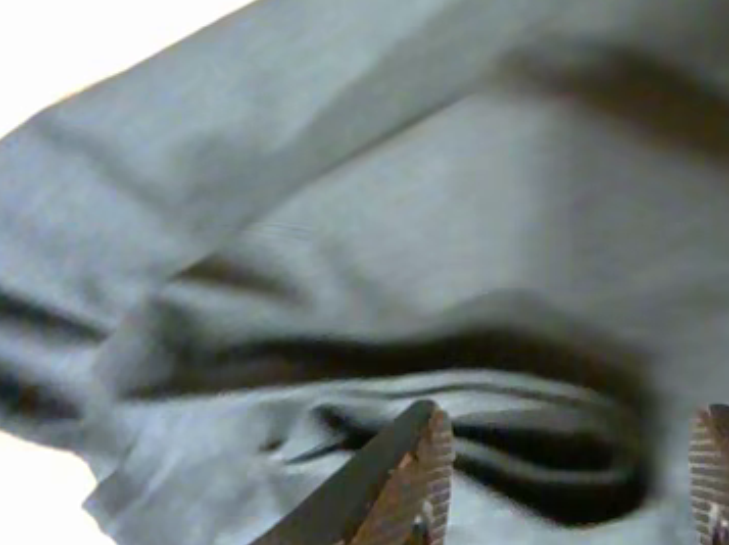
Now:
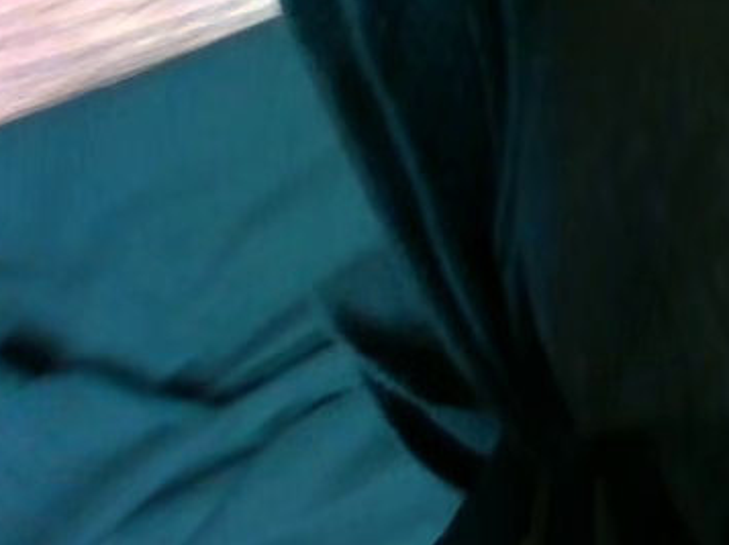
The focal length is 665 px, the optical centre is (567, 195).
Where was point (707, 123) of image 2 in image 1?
out of view
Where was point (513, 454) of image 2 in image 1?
on the gripper
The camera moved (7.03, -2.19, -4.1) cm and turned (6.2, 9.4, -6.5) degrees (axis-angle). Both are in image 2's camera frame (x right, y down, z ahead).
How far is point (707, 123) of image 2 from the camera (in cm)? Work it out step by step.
Same point in image 1: out of view, so can't triangulate
Estimated depth ≈ 18.9 cm
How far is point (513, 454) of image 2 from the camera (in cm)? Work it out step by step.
Same point in image 1: it moves with the camera, so can't triangulate
Estimated depth ≈ 7.5 cm
